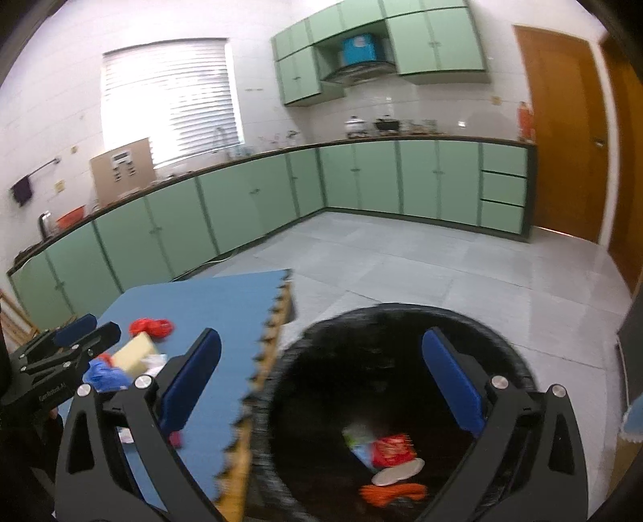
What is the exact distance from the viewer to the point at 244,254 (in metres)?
1.994

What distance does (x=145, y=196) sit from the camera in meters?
1.337

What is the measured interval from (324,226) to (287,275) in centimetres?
179.9

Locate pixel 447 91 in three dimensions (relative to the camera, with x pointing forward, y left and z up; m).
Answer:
(1.683, -1.168, 1.622)

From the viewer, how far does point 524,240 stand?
143.5cm

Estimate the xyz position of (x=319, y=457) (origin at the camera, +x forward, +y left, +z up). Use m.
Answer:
(0.267, 0.006, -0.273)

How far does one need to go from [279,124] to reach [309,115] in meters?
0.531

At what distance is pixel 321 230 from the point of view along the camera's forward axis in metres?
2.218

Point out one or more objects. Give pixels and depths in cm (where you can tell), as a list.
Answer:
- black bin [402,401]: 36.9 cm
- orange net [392,492]
- blue bag [107,373]
- pale disc [397,472]
- red wrapper [392,447]

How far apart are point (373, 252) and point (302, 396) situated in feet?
4.765

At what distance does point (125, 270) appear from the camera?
4.344 feet

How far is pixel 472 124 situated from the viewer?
5.564ft

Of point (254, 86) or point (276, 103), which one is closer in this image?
point (254, 86)

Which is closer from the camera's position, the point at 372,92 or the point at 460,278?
the point at 460,278

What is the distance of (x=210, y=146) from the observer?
206.5 centimetres

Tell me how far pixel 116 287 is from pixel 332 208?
223.8 cm

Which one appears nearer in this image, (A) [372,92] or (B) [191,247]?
(B) [191,247]

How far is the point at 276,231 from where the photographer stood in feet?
7.735
